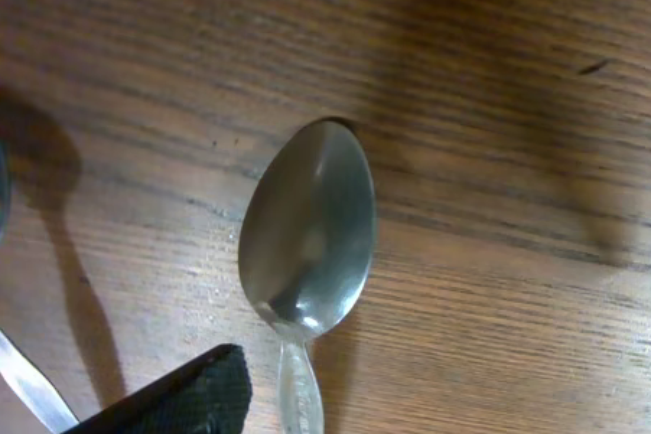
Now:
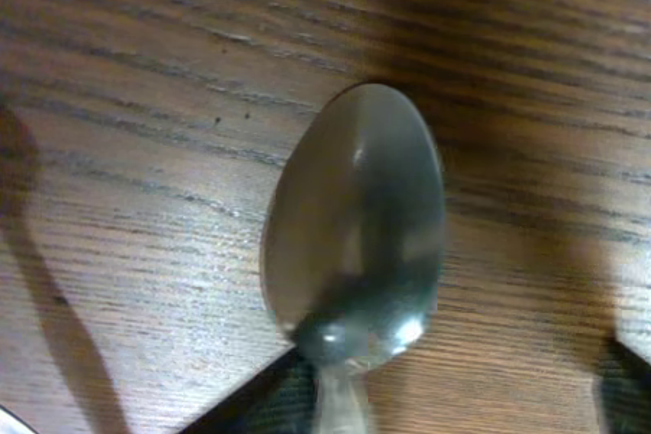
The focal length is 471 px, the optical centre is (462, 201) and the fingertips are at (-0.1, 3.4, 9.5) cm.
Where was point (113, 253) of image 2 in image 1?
[128, 242]
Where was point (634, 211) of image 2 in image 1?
[529, 223]
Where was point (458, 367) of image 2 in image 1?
[398, 349]
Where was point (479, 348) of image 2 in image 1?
[416, 333]
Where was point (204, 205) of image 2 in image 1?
[201, 207]
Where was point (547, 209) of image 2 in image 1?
[462, 220]
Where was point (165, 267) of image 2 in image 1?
[167, 255]
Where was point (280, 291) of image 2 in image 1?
[255, 275]
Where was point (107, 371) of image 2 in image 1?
[115, 342]
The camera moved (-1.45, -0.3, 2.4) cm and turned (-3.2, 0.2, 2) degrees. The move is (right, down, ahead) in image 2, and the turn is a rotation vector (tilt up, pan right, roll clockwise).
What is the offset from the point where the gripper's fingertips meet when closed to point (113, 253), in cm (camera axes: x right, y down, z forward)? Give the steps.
In image 1: (128, 242)
Lens distortion: small
With the camera's turn undone = (128, 242) rotated by (3.2, -0.2, -2) degrees = (128, 227)
Parallax in y = 227 - 253 = -26 px
Pixels from centre = 227 - 201 = 26 px
Depth = (focal length * move down - pixels from centre * move ahead) / parallax = (471 * (-0.3) - 26 * 2.4) / (-26) = (-141.3 - 62.4) / (-26) = -203.7 / (-26) = 7.8 cm
Right of the camera = (x - centre x) * depth / focal length = (113 - 462) * 7.8 / 471 = -5.8 cm
Down from the camera = (y - centre y) * depth / focal length = (253 - 201) * 7.8 / 471 = 0.9 cm
From the fingertips = (right, down, depth) - fingertips = (-5.8, 0.9, 7.8) - (-0.1, 3.4, 9.5) = (-5.7, -2.5, -1.7) cm
Between the fingers? no
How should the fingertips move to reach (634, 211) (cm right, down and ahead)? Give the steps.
In image 1: (529, 223)
Lens distortion: small
With the camera's turn undone = (529, 223) rotated by (3.2, -0.2, -2) degrees = (528, 194)
Parallax in x = 528 - 634 = -106 px
Pixels from centre = 528 - 462 = 66 px
Depth = (focal length * move right - pixels from centre * move ahead) / parallax = (471 * (-1.45) - 66 * 2.4) / (-106) = (-682.95 - 158.4) / (-106) = -841.35 / (-106) = 7.9 cm
Right of the camera = (x - centre x) * depth / focal length = (634 - 462) * 7.9 / 471 = 2.9 cm
Down from the camera = (y - centre y) * depth / focal length = (211 - 201) * 7.9 / 471 = 0.2 cm
From the fingertips = (right, down, depth) - fingertips = (2.9, 0.2, 7.9) - (-0.1, 3.4, 9.5) = (3.0, -3.2, -1.6) cm
Between the fingers? no
